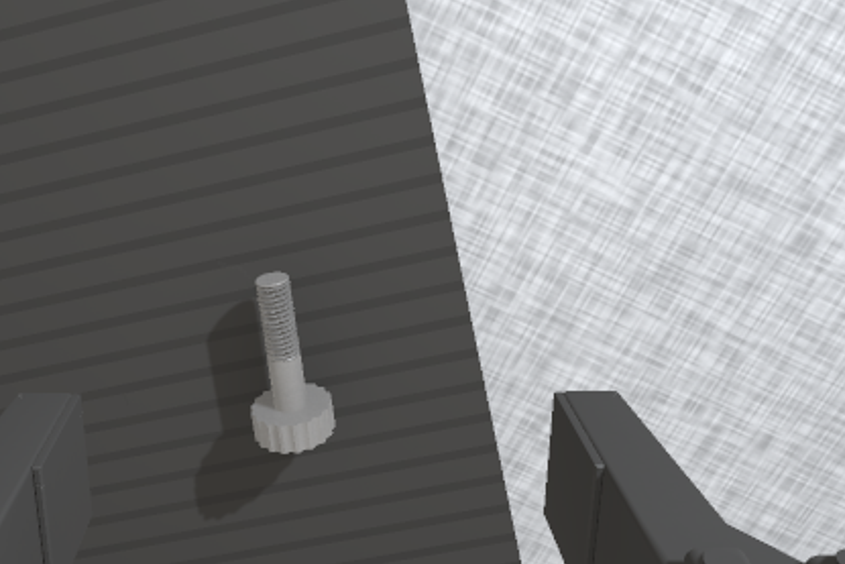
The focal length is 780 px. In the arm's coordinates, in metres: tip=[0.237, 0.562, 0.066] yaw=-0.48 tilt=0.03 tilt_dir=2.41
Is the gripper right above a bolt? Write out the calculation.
Bolt: at (290, 402)
Spot straight below the gripper: (325, 251)
Error right in the image: about -0.011 m
Error up in the image: about -0.040 m
Image right, in the arm's axes = (cos(yaw), sin(yaw)) = (cos(-0.48), sin(-0.48)) = (0.887, -0.462)
Image up, in the arm's axes = (-sin(yaw), cos(yaw)) = (0.462, 0.887)
Move = error right * image right + error up * image up = -0.011 * (0.887, -0.462) + (-0.040) * (0.462, 0.887) = (-0.028, -0.030) m
New position = tip + move = (0.237, 0.562) + (-0.028, -0.030) = (0.209, 0.532) m
Length of the move = sqrt((-0.028)^2 + (-0.030)^2) = 0.041 m
Lined up (within 0.02 m)? 0.041 >= 0.02, so no
